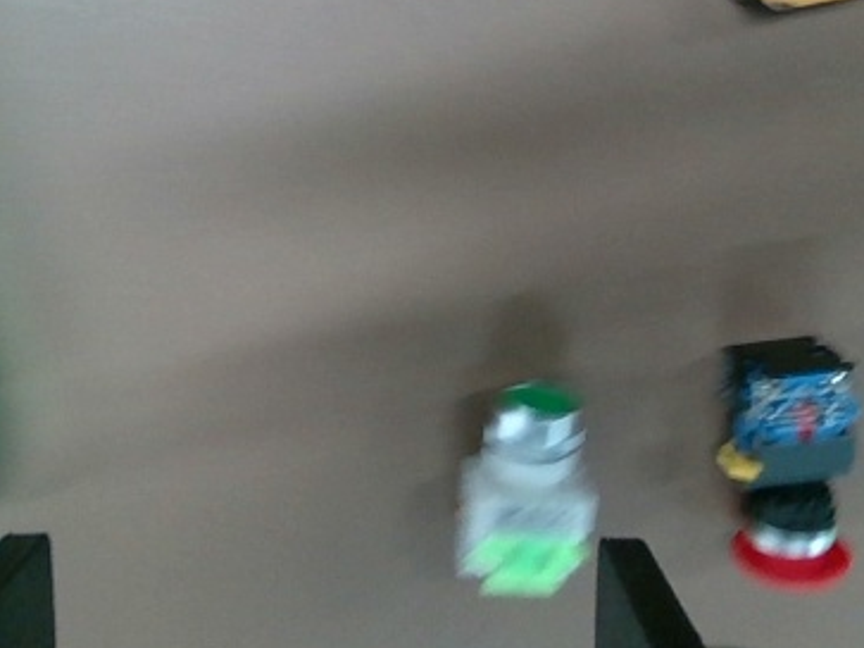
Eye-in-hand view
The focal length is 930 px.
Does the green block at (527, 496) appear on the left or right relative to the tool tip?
Easy: right.
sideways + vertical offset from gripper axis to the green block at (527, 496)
The gripper should go 2.2 inches right and 1.7 inches down.
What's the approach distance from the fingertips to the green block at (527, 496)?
5.1 inches forward.
